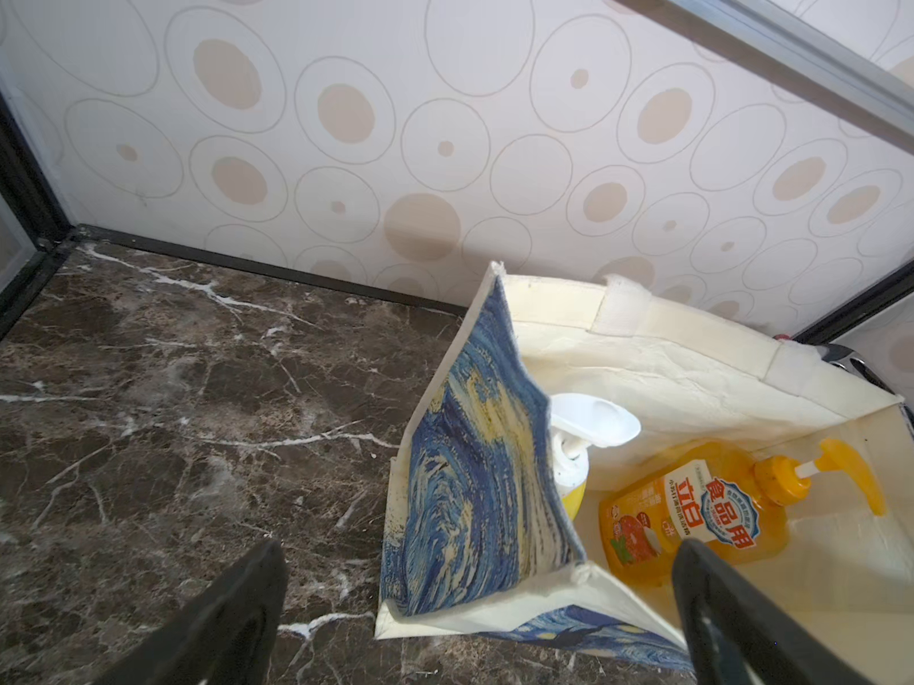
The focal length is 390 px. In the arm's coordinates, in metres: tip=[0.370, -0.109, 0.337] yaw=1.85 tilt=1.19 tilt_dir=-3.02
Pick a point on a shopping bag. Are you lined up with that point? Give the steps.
Shopping bag: at (889, 585)
Going straight down, the gripper lands at: (341, 647)
Error right in the image: about 0.363 m
Error up in the image: about 0.028 m
Image right, in the arm's axes = (cos(yaw), sin(yaw)) = (cos(1.85), sin(1.85)) = (-0.276, 0.961)
Image up, in the arm's axes = (-sin(yaw), cos(yaw)) = (-0.961, -0.276)
Move = error right * image right + error up * image up = 0.363 * (-0.276, 0.961) + 0.028 * (-0.961, -0.276) = (-0.127, 0.341) m
Target = tip + move = (0.370, -0.109) + (-0.127, 0.341) = (0.243, 0.232) m
Distance to move = sqrt((-0.127)^2 + 0.341^2) = 0.364 m
Lined up (within 0.02 m)? 0.364 >= 0.02, so no
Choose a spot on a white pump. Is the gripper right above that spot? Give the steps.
White pump: at (591, 420)
Going straight down, the gripper lands at: (341, 647)
Error right in the image: about 0.077 m
Error up in the image: about 0.072 m
Image right, in the arm's axes = (cos(yaw), sin(yaw)) = (cos(1.85), sin(1.85)) = (-0.276, 0.961)
Image up, in the arm's axes = (-sin(yaw), cos(yaw)) = (-0.961, -0.276)
Move = error right * image right + error up * image up = 0.077 * (-0.276, 0.961) + 0.072 * (-0.961, -0.276) = (-0.090, 0.054) m
Target = tip + move = (0.370, -0.109) + (-0.090, 0.054) = (0.280, -0.055) m
Distance to move = sqrt((-0.090)^2 + 0.054^2) = 0.105 m
Lined up (within 0.02 m)? 0.105 >= 0.02, so no
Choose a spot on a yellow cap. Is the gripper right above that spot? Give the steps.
Yellow cap: at (786, 487)
Going straight down, the gripper lands at: (341, 647)
Error right in the image: about 0.309 m
Error up in the image: about 0.091 m
Image right, in the arm's axes = (cos(yaw), sin(yaw)) = (cos(1.85), sin(1.85)) = (-0.276, 0.961)
Image up, in the arm's axes = (-sin(yaw), cos(yaw)) = (-0.961, -0.276)
Move = error right * image right + error up * image up = 0.309 * (-0.276, 0.961) + 0.091 * (-0.961, -0.276) = (-0.173, 0.272) m
Target = tip + move = (0.370, -0.109) + (-0.173, 0.272) = (0.197, 0.163) m
Distance to move = sqrt((-0.173)^2 + 0.272^2) = 0.322 m
Lined up (within 0.02 m)? 0.322 >= 0.02, so no
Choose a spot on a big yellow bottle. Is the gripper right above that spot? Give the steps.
Big yellow bottle: at (720, 494)
Going straight down, the gripper lands at: (341, 647)
Error right in the image: about 0.287 m
Error up in the image: about 0.097 m
Image right, in the arm's axes = (cos(yaw), sin(yaw)) = (cos(1.85), sin(1.85)) = (-0.276, 0.961)
Image up, in the arm's axes = (-sin(yaw), cos(yaw)) = (-0.961, -0.276)
Move = error right * image right + error up * image up = 0.287 * (-0.276, 0.961) + 0.097 * (-0.961, -0.276) = (-0.172, 0.249) m
Target = tip + move = (0.370, -0.109) + (-0.172, 0.249) = (0.198, 0.140) m
Distance to move = sqrt((-0.172)^2 + 0.249^2) = 0.303 m
Lined up (within 0.02 m)? 0.303 >= 0.02, so no
